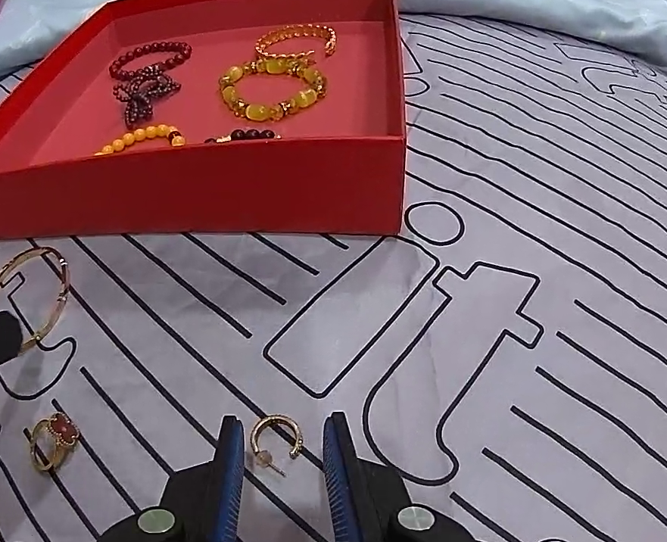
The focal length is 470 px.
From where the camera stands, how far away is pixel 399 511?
7.7cm

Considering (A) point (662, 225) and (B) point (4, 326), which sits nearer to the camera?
(B) point (4, 326)

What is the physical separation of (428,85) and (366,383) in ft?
0.646

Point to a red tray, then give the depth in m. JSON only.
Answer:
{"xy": [204, 194], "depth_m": 0.184}

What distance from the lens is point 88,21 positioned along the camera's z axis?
0.997 feet

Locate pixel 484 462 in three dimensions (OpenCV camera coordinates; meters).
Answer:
(0.051, 0.061, 0.139)

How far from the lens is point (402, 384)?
0.518ft

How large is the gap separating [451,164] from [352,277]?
0.086m

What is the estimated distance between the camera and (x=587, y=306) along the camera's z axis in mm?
172

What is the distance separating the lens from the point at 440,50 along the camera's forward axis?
0.996 ft

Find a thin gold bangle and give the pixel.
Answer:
(61, 303)

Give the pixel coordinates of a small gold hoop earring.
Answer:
[275,421]

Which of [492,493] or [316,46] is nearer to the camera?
[492,493]

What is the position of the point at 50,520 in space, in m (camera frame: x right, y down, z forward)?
(-0.102, 0.090, 0.130)

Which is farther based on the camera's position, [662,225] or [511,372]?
[662,225]

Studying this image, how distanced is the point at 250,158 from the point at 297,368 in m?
0.078

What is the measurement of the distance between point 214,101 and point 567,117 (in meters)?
0.218

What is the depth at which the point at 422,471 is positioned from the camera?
139 millimetres

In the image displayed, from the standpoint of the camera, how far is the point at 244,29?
34.5 cm

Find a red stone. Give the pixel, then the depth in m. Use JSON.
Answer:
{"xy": [56, 432], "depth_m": 0.141}

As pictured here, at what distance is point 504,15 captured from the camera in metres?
0.326
